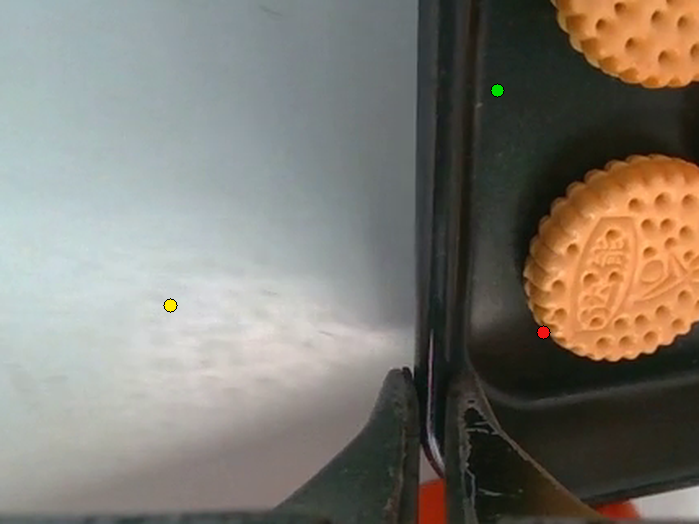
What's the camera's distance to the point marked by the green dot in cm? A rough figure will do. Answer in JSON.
{"estimate_cm": 12}
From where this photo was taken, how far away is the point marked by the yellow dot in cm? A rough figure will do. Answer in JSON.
{"estimate_cm": 14}
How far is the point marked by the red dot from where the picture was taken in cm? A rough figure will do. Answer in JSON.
{"estimate_cm": 15}
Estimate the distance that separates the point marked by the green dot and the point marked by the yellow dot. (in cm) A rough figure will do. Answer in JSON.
{"estimate_cm": 8}
